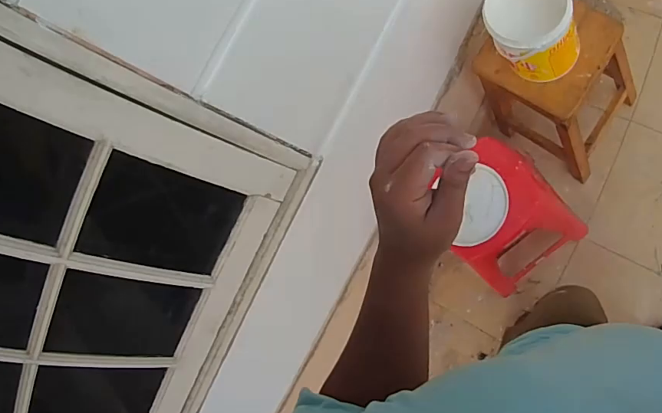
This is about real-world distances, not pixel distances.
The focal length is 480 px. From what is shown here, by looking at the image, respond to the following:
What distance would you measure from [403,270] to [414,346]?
8.6cm

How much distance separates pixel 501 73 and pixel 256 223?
633 mm

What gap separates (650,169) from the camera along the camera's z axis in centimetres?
112.7

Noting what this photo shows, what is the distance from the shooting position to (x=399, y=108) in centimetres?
107.5

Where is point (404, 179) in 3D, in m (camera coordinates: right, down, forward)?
(0.053, -0.019, 0.341)

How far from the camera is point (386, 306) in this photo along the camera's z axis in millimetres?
403

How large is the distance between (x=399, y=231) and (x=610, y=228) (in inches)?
42.88

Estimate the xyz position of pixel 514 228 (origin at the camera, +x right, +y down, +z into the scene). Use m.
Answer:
(0.389, 0.054, 0.959)

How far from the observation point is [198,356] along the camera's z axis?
0.94 metres

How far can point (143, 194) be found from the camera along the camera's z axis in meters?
1.93

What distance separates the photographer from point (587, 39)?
862 millimetres

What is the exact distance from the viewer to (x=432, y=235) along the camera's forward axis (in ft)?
1.18

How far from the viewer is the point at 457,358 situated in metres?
1.41

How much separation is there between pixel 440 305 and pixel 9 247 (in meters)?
1.22

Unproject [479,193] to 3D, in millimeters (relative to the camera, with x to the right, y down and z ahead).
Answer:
(320, -24, 989)

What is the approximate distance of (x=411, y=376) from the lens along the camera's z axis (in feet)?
1.39

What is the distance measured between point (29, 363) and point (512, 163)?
1.02 metres
